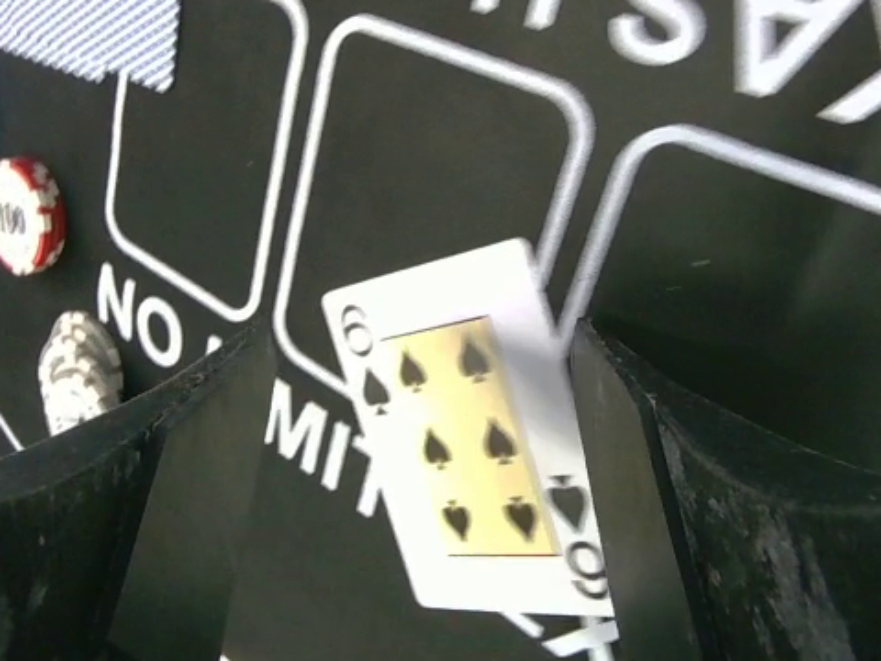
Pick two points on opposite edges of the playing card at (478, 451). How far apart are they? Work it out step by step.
True span ≈ 8.7 cm
Opposite edges: (422, 265), (526, 610)
Span in pixels = sqrt((526 - 422)^2 + (610 - 265)^2) = 360 px
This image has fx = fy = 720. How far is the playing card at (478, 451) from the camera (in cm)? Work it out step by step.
Distance from the camera = focal length * true span / span in pixels = 720 * 8.7 / 360 = 17.4 cm
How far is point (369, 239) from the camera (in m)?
0.18
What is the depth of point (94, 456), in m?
0.08
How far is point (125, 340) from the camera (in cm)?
24.4
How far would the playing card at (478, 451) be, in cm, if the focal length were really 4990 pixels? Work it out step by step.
Distance from the camera = focal length * true span / span in pixels = 4990 * 8.7 / 360 = 120.6 cm
